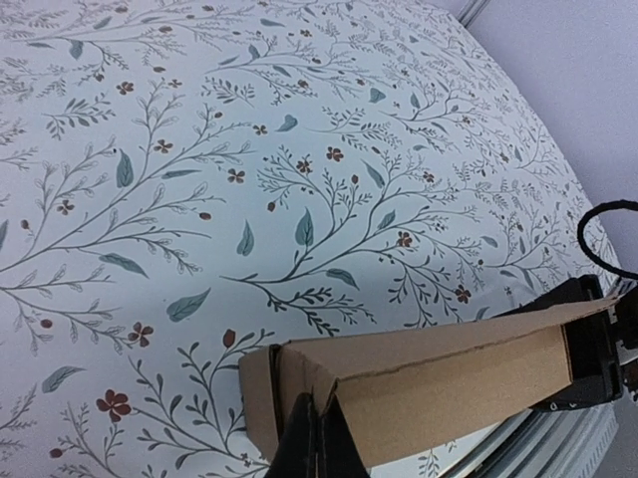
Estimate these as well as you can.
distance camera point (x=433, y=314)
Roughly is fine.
The camera is separated from point (x=433, y=314) by 259 millimetres.
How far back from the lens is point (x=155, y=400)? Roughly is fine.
In this image, the depth of point (x=155, y=400) is roughly 164 millimetres.
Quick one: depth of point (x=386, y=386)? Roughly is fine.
The depth of point (x=386, y=386) is 116 millimetres.
